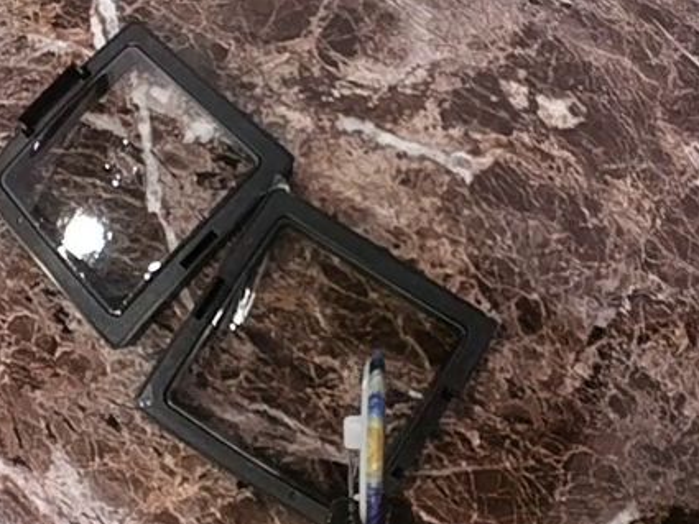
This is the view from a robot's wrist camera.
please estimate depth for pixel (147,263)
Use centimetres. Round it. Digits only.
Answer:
15
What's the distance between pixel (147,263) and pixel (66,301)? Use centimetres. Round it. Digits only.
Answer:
3
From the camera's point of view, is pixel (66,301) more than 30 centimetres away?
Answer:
no
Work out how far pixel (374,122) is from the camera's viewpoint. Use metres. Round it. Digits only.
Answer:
0.16
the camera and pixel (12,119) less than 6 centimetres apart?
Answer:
no
